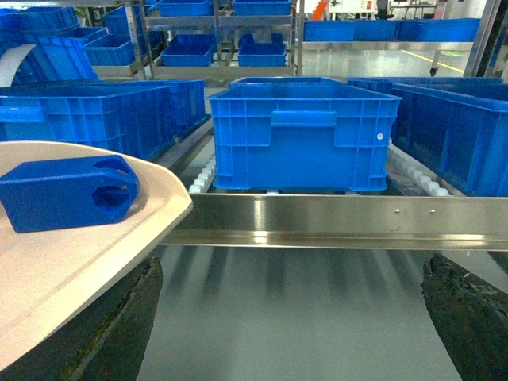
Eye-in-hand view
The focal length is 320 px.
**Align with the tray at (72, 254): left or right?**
left

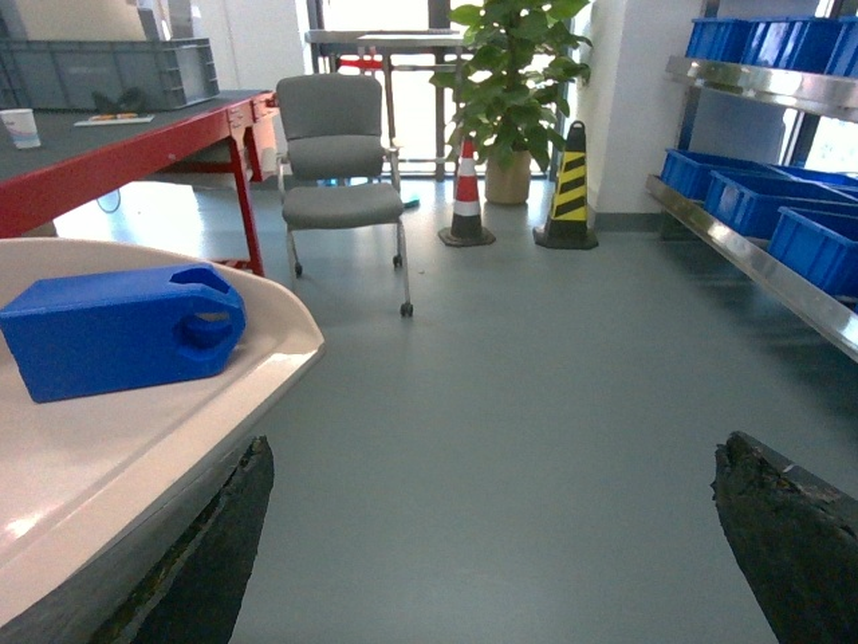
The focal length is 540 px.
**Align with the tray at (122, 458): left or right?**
left

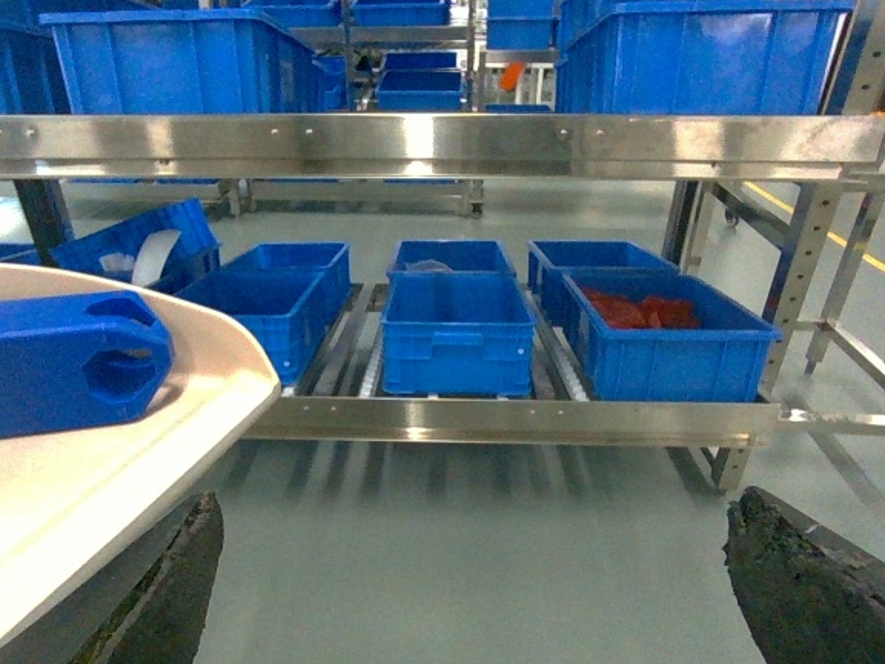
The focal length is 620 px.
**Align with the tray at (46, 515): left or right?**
left

